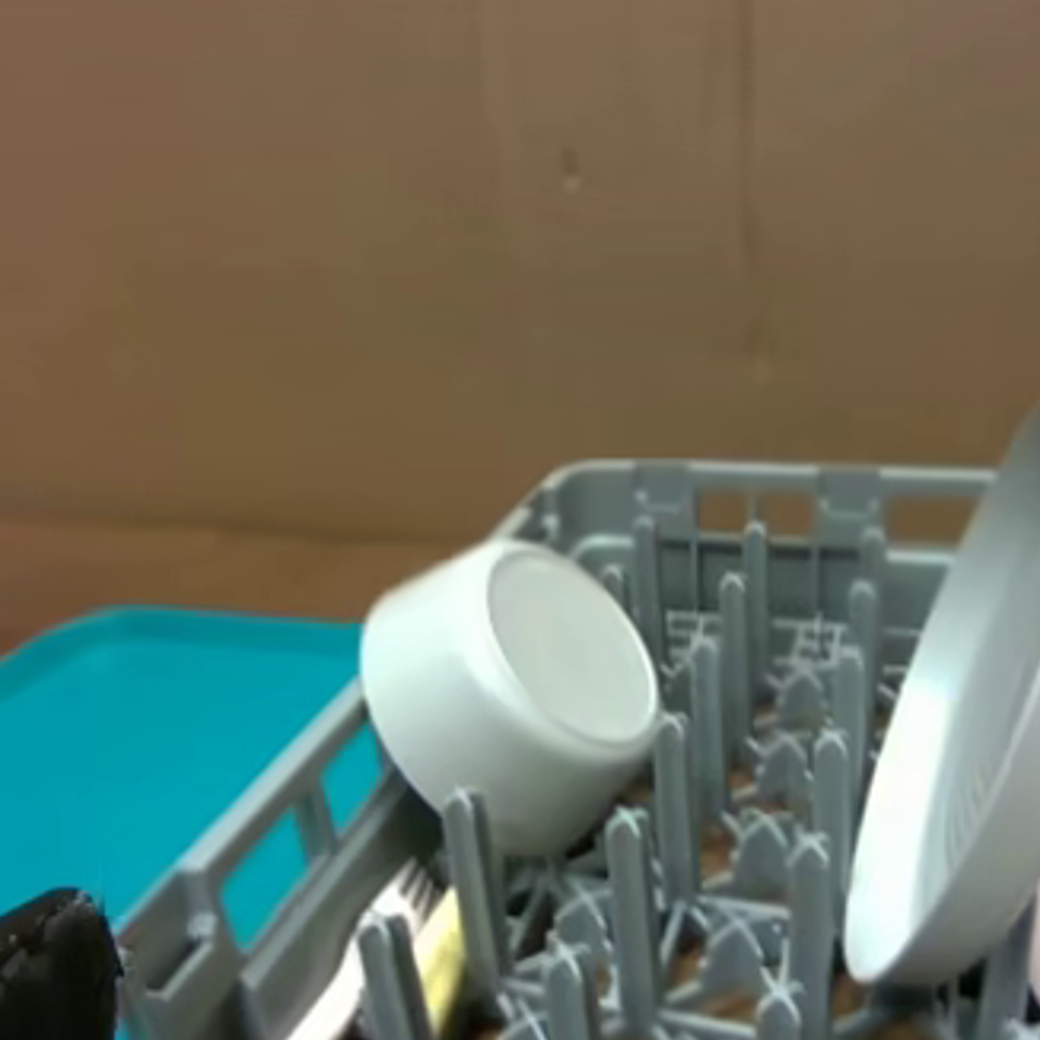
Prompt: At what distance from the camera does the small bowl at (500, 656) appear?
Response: About 33.8 centimeters from the camera.

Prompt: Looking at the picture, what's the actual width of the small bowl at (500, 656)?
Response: About 10.4 centimeters, judging by the image.

